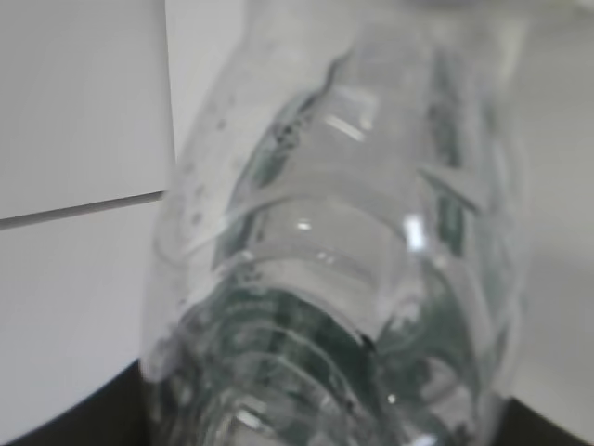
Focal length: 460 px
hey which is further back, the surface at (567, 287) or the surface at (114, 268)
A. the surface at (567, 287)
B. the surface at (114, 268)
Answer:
B. the surface at (114, 268)
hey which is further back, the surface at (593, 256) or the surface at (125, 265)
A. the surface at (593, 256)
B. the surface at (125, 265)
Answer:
B. the surface at (125, 265)
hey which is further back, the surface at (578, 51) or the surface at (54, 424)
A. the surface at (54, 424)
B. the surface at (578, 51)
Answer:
B. the surface at (578, 51)
